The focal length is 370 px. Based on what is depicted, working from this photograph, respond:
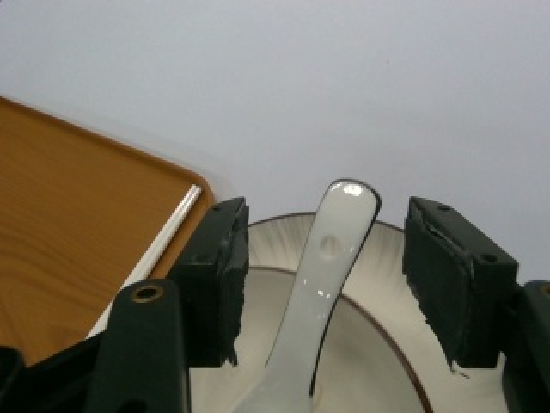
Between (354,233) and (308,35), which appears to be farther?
(308,35)

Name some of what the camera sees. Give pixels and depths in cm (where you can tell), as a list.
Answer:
- bowl (361, 362)
- spoon (322, 265): 11.1 cm

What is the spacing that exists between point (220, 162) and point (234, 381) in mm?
142

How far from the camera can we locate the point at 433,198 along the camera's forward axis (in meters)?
0.197

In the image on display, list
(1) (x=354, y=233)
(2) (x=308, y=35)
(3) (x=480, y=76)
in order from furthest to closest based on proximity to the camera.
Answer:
1. (2) (x=308, y=35)
2. (3) (x=480, y=76)
3. (1) (x=354, y=233)

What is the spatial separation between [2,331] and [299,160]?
215 mm

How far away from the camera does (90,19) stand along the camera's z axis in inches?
17.19

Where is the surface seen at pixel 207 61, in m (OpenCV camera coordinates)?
(-0.058, -0.125, 0.325)

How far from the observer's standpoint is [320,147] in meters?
0.239

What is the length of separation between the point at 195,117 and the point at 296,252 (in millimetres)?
157

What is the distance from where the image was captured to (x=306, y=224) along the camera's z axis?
183 mm

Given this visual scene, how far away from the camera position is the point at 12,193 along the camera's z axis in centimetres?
31.1

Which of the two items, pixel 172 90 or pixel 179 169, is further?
pixel 172 90

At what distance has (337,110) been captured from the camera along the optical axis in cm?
25.0

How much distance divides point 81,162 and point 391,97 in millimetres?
240

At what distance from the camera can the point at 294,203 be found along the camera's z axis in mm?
224

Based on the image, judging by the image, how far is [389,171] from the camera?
0.214 meters

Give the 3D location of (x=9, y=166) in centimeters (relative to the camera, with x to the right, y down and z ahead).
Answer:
(-22.8, -3.5, 33.3)
